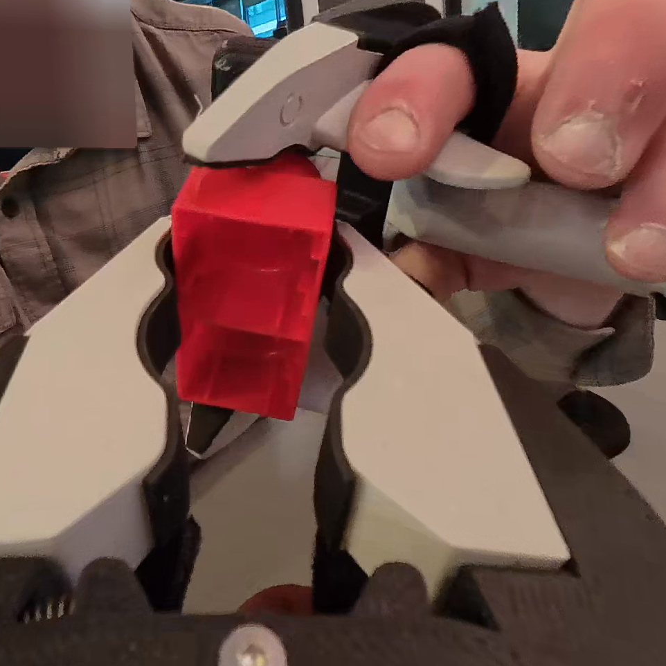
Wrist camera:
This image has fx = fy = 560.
Does the surface at (518,197) lie farther from the camera than the surface at (547,148)?
Yes.
Need the farther of the surface at (584,272) and the surface at (373,140) from the camera.
The surface at (584,272).
How far away from the viewer does the surface at (216,461) sit?
44.9 centimetres.
Which is nearer to the camera, would you say: the surface at (199,592) or the surface at (446,189)?
The surface at (446,189).
